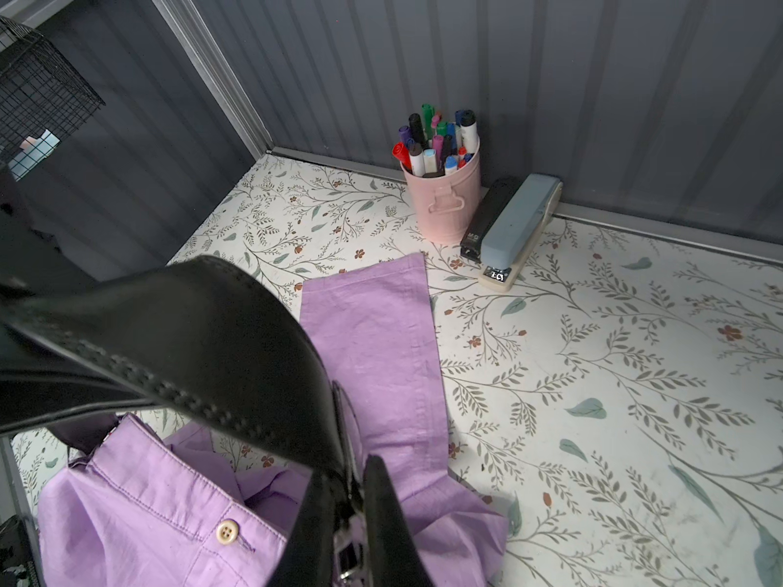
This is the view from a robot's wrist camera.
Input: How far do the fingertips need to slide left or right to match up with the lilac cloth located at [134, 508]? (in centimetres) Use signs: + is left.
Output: +16
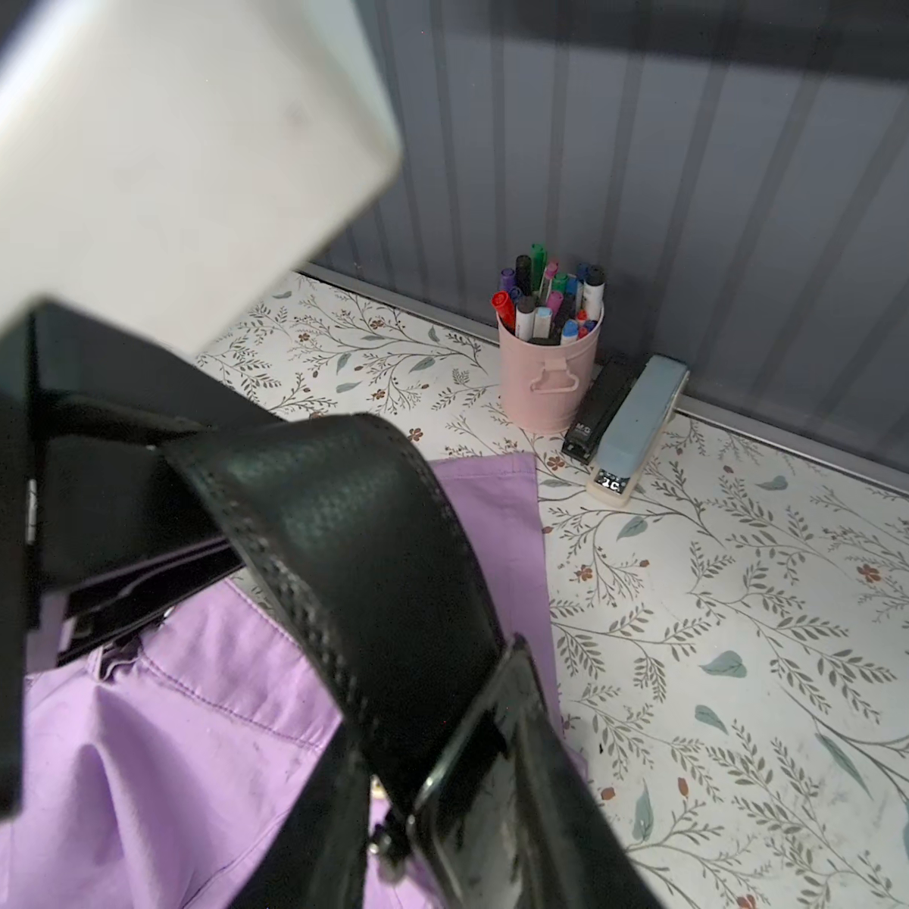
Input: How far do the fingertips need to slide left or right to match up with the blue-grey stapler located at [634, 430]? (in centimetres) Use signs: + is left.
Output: -15
